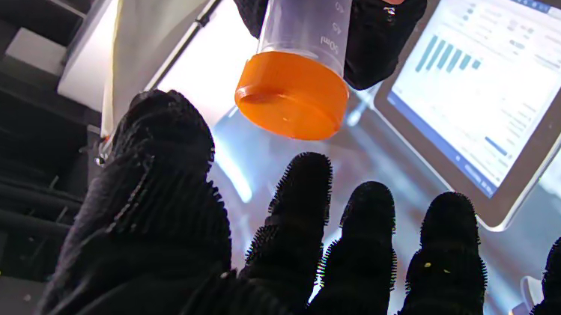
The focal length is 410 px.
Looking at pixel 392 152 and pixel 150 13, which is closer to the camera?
pixel 392 152

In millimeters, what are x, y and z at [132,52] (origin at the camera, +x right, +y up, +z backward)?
(-597, 431, -1760)

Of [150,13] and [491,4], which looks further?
[150,13]

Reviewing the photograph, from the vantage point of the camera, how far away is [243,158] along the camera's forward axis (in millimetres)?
1082

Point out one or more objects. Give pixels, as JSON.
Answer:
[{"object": "clear test tube", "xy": [302, 23]}]

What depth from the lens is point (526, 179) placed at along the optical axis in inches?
22.63

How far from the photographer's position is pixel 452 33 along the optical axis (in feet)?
2.542

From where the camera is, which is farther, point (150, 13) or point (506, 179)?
point (150, 13)

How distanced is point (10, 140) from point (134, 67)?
7.659 feet

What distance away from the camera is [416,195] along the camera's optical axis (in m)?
0.704

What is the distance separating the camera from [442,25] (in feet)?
2.626

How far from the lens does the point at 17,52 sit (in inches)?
138.60

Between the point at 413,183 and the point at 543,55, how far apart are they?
0.986 ft

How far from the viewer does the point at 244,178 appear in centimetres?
105.4

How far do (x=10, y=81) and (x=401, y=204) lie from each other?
342.7 cm

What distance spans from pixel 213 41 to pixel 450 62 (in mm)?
885

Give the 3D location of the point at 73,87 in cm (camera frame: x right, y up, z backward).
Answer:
(-163.2, 56.1, -346.0)

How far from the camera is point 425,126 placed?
0.746 meters
